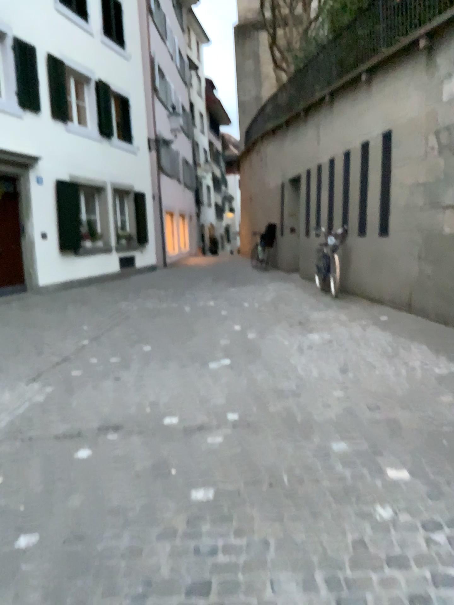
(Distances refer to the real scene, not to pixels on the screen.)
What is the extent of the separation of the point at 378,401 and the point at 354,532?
5.11 ft

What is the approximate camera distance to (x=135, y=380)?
457cm

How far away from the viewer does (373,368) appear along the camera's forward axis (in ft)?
14.1

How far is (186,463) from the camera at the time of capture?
9.43 ft

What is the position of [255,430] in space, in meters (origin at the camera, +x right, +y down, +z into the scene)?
(0.19, 0.86, 3.25)

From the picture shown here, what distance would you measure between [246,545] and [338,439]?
111 centimetres

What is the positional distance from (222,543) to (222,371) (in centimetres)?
257

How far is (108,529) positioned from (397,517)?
4.13ft

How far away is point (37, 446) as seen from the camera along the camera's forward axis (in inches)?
130

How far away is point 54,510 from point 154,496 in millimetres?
481

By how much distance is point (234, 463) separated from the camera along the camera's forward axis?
2822mm

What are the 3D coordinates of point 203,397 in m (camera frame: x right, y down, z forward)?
(-0.18, 0.79, 3.97)

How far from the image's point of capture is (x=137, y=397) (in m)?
4.11

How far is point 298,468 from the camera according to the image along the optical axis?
2697 mm

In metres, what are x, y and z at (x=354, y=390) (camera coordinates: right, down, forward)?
(0.97, 0.71, 3.83)

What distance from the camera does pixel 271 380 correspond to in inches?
167

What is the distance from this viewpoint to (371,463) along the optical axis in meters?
2.67
